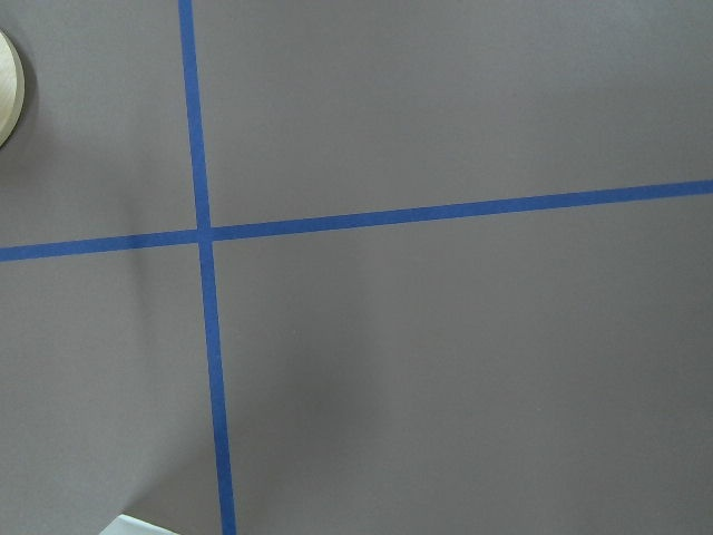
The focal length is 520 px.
The surface at <593, 483> and the surface at <576, 157> sit about 237 millimeters from each other.
The z-distance from the camera to the surface at <432, 321> is 379 millimeters.
From where the picture was taken, the surface at <529, 429> is about 375 millimeters away.
The camera sees the surface at <475, 59> at a depth of 387 millimeters.
The surface at <593, 483> appears at a camera distance of 374 millimeters.
The distance between the lens and the surface at <492, 89> is 386 millimeters.
Looking through the camera, the surface at <576, 157> is about 383 millimeters away.
